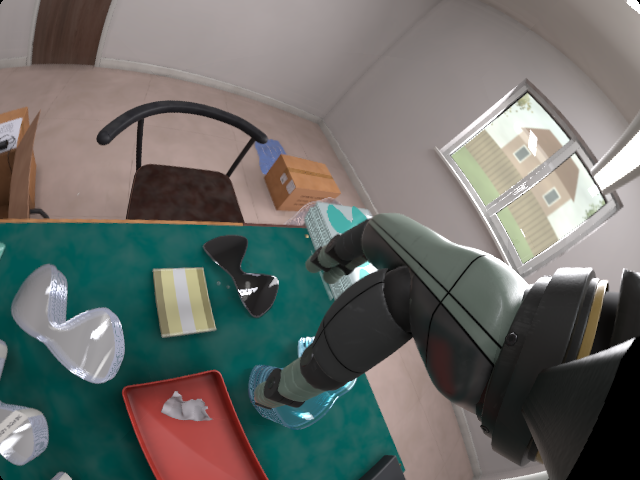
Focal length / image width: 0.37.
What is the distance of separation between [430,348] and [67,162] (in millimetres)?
1666

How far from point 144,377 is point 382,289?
0.306 m

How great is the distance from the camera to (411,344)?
179.1cm

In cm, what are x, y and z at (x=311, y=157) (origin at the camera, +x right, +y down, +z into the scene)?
(-8.7, -84.9, 236.8)

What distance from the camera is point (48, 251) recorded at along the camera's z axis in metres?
0.175

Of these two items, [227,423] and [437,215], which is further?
[437,215]

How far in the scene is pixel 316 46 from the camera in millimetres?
1960

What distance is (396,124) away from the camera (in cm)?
220.6

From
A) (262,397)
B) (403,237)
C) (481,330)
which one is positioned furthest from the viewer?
(262,397)

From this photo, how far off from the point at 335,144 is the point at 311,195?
1.476 m

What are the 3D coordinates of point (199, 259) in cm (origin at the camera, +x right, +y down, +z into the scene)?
(-18.9, 3.1, 34.3)

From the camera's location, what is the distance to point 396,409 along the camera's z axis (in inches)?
51.86

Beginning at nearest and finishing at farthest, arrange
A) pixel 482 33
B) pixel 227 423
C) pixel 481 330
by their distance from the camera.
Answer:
pixel 481 330 → pixel 227 423 → pixel 482 33

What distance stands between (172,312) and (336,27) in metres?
2.782

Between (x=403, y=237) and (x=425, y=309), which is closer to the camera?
(x=425, y=309)

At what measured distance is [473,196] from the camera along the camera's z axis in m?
1.772

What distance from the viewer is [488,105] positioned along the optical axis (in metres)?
1.503

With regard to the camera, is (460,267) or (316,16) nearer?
(460,267)

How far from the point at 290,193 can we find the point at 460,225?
56.07 inches

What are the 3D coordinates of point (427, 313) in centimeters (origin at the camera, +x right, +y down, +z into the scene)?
(3.5, 2.4, 6.9)

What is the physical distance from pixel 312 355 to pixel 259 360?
260mm

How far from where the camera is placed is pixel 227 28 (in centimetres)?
146.2

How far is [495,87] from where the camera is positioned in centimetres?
141.7
